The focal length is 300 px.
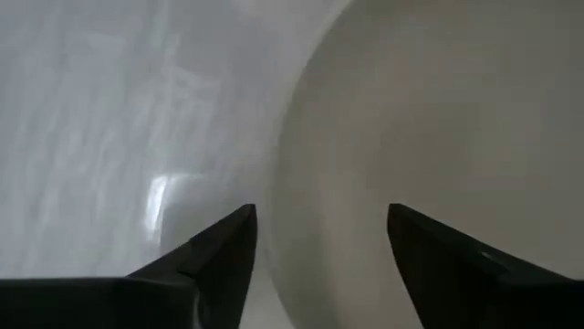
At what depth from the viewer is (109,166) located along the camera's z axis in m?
0.133

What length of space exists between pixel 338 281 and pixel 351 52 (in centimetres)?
10.4

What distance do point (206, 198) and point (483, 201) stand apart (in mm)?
130

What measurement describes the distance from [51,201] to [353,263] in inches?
5.40

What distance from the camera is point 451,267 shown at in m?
0.069

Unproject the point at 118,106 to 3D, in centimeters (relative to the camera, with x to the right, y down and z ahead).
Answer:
(-8.2, -2.8, 13.6)

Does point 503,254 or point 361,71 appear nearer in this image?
point 503,254

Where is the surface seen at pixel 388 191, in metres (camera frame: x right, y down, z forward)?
(0.044, 0.011, 0.139)

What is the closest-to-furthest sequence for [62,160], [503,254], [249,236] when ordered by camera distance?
[503,254], [249,236], [62,160]

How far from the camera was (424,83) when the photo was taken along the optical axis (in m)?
0.138

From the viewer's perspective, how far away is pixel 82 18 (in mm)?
137

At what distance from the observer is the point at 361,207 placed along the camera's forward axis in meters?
0.137

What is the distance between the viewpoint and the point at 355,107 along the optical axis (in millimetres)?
136

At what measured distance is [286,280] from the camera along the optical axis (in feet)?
0.420

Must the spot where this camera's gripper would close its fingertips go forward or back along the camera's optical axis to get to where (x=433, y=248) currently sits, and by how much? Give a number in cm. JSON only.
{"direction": "back", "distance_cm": 3.3}

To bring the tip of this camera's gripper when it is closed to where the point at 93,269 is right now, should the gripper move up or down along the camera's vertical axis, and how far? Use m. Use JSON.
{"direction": "down", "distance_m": 0.026}

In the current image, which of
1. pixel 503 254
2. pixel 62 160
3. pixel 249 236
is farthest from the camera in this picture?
pixel 62 160

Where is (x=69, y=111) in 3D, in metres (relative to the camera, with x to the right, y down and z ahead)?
(-0.102, -0.025, 0.133)

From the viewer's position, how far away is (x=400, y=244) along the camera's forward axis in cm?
9.5

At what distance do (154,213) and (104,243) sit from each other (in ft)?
0.081

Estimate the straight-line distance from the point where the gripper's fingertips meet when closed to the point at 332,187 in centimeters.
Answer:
2.9

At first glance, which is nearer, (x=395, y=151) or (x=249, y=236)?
(x=249, y=236)

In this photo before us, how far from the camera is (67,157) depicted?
0.430ft

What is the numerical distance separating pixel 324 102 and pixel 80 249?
12.7 cm

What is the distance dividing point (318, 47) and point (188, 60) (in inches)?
2.54

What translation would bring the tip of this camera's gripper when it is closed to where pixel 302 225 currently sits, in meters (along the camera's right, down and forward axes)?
(-0.007, 0.007, 0.023)
